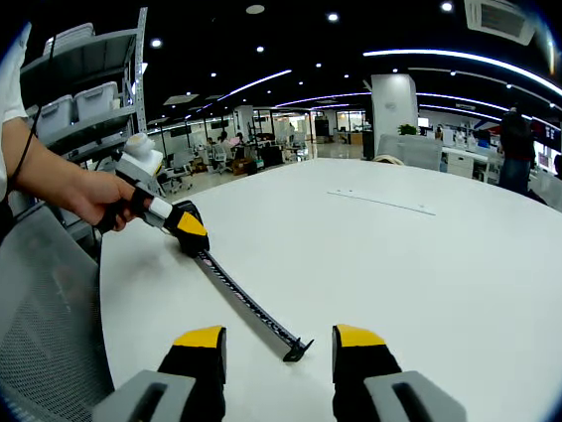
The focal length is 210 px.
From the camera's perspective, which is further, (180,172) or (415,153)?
(180,172)

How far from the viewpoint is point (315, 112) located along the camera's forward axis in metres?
5.487

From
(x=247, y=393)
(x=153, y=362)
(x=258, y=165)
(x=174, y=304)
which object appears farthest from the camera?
(x=258, y=165)

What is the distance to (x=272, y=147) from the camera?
495.1 centimetres

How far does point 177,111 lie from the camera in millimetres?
4985

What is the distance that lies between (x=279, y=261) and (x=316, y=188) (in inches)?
14.81

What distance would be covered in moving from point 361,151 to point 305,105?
6.698ft

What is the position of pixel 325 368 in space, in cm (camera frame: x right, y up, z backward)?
(3.7, -12.9, -13.4)

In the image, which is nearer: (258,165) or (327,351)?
(327,351)

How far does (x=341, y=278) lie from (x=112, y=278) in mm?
385

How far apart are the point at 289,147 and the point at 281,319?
5.441 meters

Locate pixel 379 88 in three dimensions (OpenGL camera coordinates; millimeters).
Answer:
(2457, 3130, -4215)

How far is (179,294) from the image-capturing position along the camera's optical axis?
23.8cm

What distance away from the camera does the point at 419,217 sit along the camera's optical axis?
368 millimetres

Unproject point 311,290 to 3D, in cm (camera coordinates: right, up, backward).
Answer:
(3.5, -9.2, -23.0)

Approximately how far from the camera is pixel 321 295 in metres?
0.219

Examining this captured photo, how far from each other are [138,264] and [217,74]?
5.015m

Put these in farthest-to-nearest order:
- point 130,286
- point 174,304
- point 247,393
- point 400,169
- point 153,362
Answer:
1. point 400,169
2. point 130,286
3. point 174,304
4. point 153,362
5. point 247,393

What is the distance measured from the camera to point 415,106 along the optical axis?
159.52 inches

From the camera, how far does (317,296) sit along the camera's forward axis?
21.9 cm

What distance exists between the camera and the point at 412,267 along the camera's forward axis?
0.773 ft

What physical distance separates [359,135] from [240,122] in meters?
3.328
